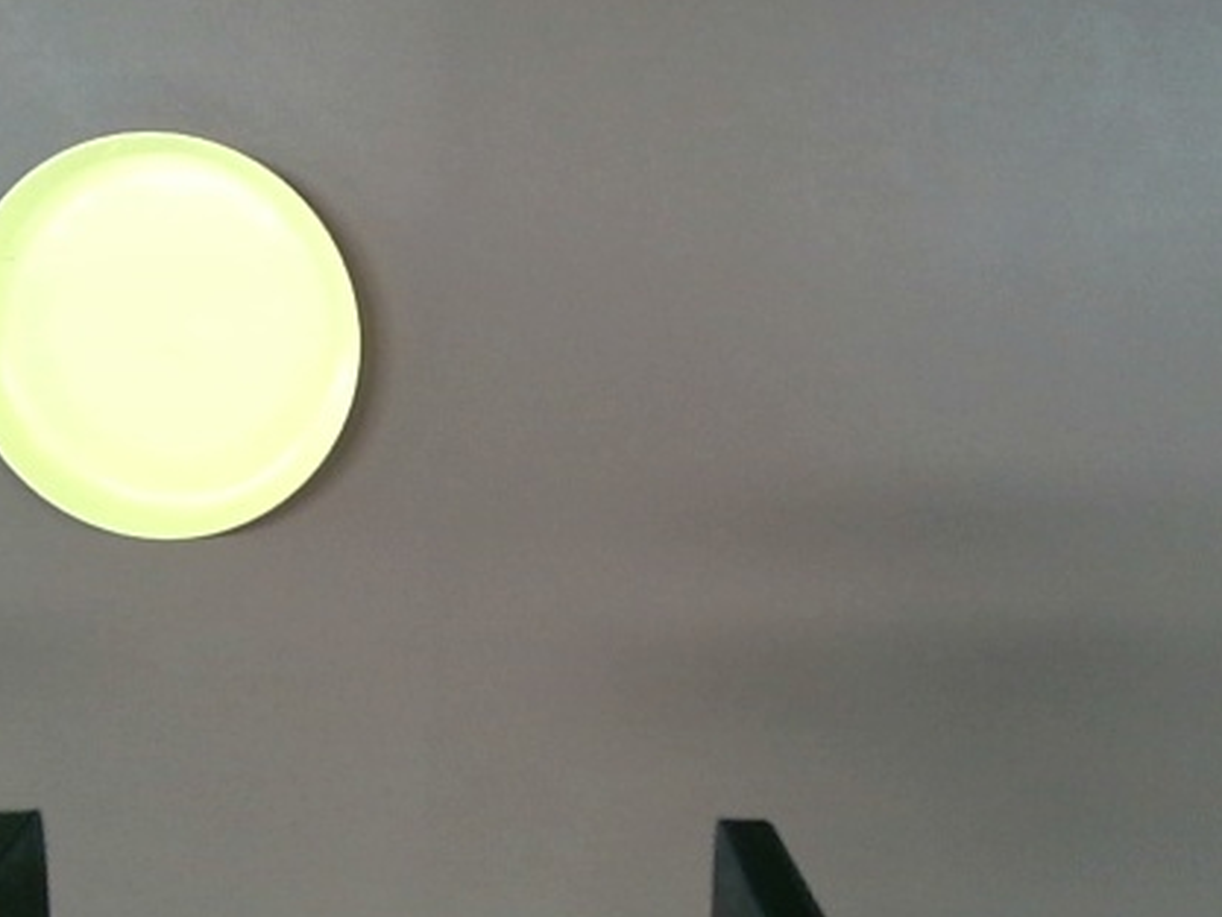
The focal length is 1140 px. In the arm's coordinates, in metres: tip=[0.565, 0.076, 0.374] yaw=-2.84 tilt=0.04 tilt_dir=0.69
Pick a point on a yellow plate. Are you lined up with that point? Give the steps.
Yellow plate: at (156, 300)
Spot straight below the gripper: (468, 457)
Offset right in the picture ≈ -0.144 m
Offset up in the picture ≈ 0.074 m
Picture right, in the arm's axes = (cos(yaw), sin(yaw)) = (cos(-2.84), sin(-2.84)) = (-0.955, -0.297)
Picture up, in the arm's axes = (-sin(yaw), cos(yaw)) = (0.297, -0.955)
Move = offset right × picture right + offset up × picture up = -0.144 × (-0.955, -0.297) + 0.074 × (0.297, -0.955) = (0.159, -0.028) m
Target = tip + move = (0.565, 0.076) + (0.159, -0.028) = (0.724, 0.048) m
Distance to move = √(0.159² + (-0.028)²) = 0.161 m
Lined up (within 0.02 m)? 0.161 ≥ 0.02, so no
